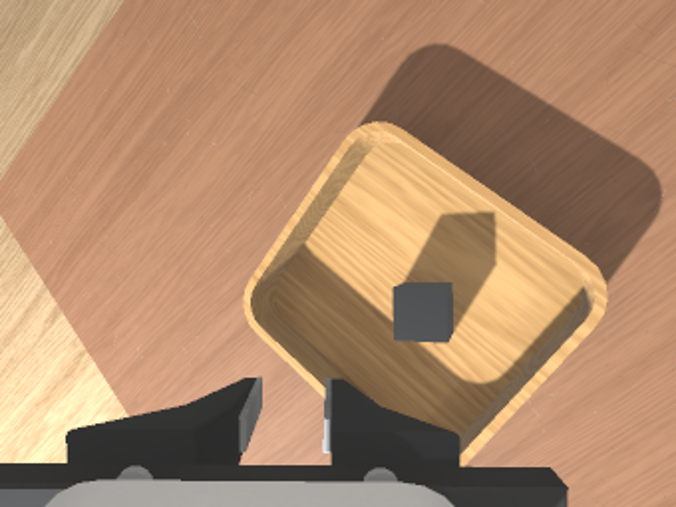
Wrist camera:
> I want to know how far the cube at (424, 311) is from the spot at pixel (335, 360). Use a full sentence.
The cube at (424, 311) and the spot at pixel (335, 360) sit about 104 millimeters from each other.
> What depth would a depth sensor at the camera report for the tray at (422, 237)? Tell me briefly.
The camera depth at the tray at (422, 237) is 354 millimeters.
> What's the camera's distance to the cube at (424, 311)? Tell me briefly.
The cube at (424, 311) sits 318 millimeters from the camera.
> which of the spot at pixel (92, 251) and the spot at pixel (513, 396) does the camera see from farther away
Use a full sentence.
As for the spot at pixel (92, 251) and the spot at pixel (513, 396), the farther away is the spot at pixel (92, 251).
